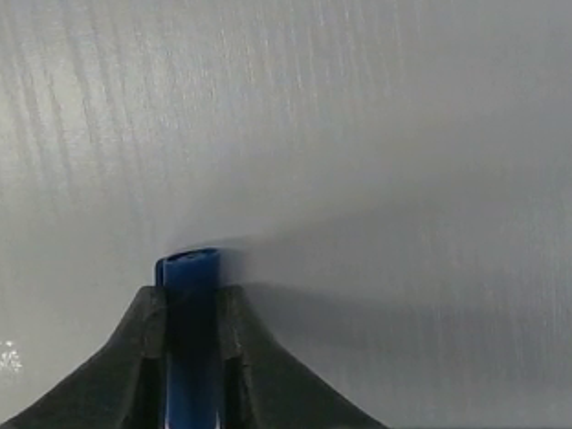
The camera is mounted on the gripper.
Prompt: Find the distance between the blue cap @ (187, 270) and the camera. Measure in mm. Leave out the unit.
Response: 144

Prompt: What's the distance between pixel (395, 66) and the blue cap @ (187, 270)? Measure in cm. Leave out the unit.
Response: 5.5

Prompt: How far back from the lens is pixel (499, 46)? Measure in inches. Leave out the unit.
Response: 5.1

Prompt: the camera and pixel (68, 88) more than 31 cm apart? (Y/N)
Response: N

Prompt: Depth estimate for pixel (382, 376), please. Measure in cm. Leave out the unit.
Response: 15.0

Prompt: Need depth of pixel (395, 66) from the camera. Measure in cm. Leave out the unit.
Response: 13.3

